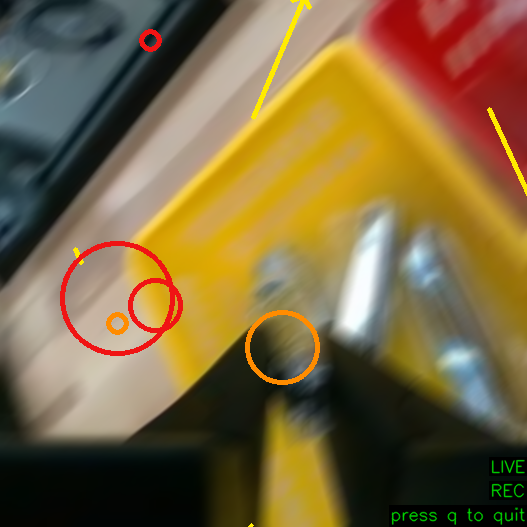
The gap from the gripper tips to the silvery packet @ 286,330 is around 11mm.
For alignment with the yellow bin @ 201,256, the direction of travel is left.
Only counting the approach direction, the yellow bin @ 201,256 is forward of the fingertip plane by 97mm.
